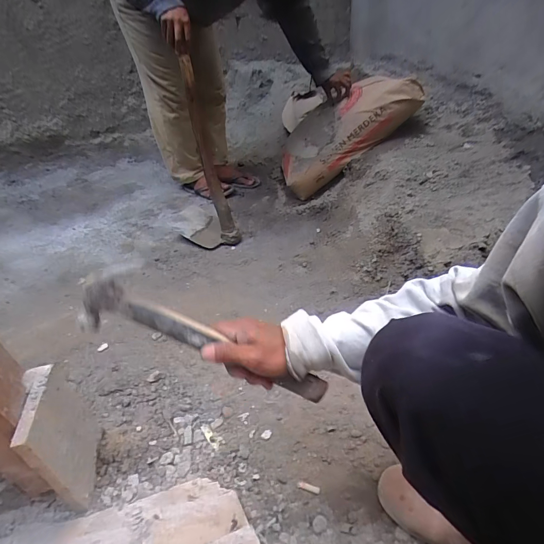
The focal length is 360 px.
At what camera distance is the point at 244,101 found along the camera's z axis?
6.676 feet

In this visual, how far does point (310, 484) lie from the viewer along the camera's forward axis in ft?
1.952

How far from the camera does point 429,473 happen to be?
290 mm

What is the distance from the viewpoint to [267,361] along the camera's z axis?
1.323 feet

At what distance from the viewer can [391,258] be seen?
0.983m

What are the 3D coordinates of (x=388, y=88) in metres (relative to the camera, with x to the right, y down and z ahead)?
(0.413, -0.651, 1.268)

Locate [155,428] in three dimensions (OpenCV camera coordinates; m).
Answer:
(-0.222, 0.299, 0.681)

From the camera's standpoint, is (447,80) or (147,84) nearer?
(147,84)

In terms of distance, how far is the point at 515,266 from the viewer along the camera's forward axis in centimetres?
29.1

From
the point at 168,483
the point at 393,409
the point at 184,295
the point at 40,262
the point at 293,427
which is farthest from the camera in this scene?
the point at 40,262

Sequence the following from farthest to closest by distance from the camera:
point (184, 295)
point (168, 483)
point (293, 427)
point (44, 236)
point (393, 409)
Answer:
point (44, 236)
point (184, 295)
point (293, 427)
point (168, 483)
point (393, 409)

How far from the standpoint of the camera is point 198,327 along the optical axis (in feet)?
1.382

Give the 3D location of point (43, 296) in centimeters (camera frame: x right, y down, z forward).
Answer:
(-70.3, 7.7, 109.8)

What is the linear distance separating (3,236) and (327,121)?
132.0 centimetres

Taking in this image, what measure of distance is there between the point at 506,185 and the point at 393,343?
40.69 inches

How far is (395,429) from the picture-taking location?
0.288 meters

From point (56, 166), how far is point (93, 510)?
1863 mm

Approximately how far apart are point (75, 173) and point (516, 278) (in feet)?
6.694

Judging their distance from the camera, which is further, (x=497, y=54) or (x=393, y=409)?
(x=497, y=54)

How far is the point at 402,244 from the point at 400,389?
777 mm

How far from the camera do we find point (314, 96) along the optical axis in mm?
1599

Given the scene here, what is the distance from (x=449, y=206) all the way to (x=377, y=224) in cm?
22.3

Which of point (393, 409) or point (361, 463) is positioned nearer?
point (393, 409)
